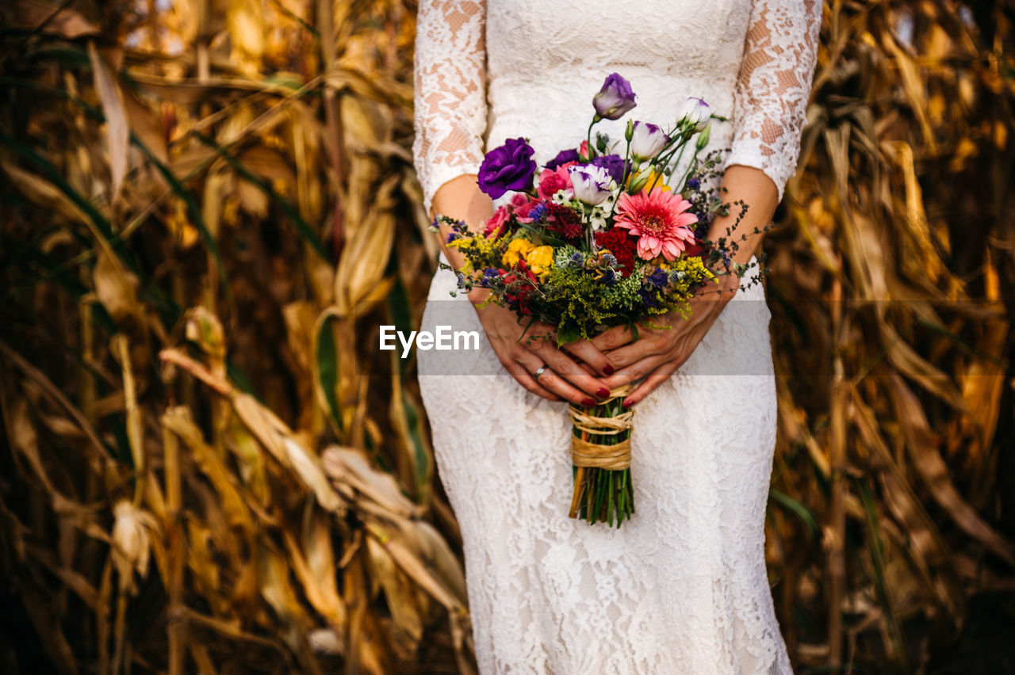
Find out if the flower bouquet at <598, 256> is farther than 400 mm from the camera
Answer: yes
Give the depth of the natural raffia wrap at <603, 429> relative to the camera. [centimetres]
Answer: 99.6 cm
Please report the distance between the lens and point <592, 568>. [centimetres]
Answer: 104.8 cm
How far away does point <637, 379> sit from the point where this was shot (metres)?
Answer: 1.007 m
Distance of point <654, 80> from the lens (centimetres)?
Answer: 105.6 cm
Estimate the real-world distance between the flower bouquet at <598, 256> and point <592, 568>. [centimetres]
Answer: 35.3 cm
